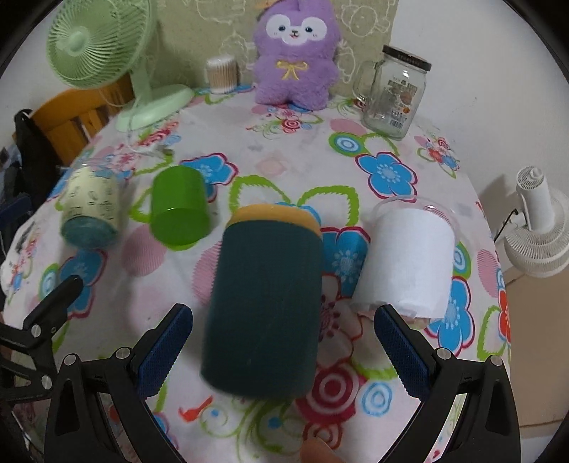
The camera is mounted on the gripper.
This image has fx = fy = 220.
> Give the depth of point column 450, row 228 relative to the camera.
11.7 centimeters.
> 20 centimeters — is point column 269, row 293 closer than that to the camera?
Yes.
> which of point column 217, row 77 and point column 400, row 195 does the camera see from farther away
Point column 217, row 77.
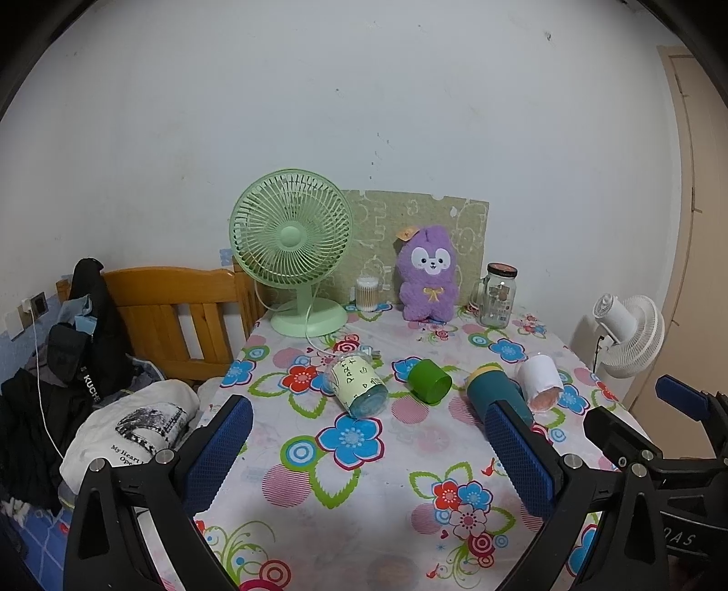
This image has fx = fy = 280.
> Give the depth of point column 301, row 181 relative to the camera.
41.3 centimeters.
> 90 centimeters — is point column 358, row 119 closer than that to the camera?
Yes.
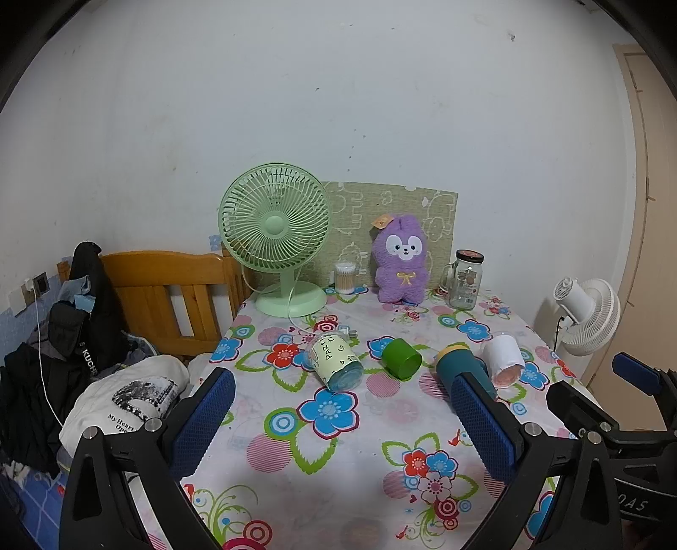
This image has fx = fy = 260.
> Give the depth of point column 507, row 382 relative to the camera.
36.3 centimeters.
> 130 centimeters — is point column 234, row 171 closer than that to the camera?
Yes.
